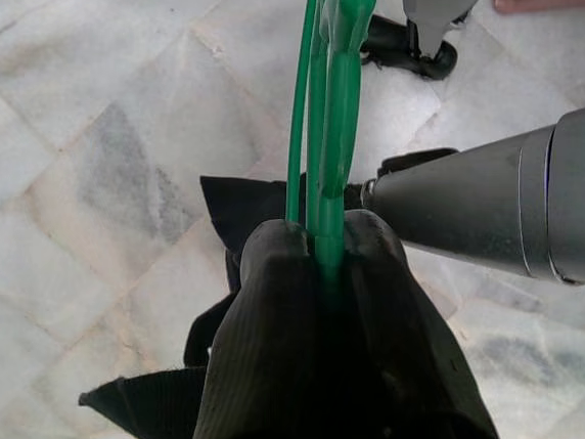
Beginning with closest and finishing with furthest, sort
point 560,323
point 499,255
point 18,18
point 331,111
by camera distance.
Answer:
point 331,111
point 499,255
point 18,18
point 560,323

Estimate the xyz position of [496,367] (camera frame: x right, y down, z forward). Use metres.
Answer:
(0.379, 0.276, 0.769)

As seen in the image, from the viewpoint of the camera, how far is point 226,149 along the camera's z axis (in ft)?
2.282

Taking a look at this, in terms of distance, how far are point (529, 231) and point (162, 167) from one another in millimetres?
608

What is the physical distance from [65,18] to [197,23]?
216 mm

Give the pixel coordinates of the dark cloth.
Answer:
[339,365]

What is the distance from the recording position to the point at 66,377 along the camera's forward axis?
29.54 inches

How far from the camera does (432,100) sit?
690 millimetres

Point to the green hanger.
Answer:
(329, 120)

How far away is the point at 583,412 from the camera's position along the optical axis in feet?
2.601

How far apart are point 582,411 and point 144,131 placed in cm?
95.9

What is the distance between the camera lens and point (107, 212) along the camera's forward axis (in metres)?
0.707

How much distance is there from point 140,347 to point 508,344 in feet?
2.214

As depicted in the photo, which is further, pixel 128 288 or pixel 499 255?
pixel 128 288

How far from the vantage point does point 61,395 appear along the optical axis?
755 mm

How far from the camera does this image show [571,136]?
0.611 feet

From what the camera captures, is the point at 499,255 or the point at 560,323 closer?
the point at 499,255

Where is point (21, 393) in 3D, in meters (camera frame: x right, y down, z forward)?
(-0.497, 0.319, 0.752)

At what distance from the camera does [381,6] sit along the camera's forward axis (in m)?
0.665
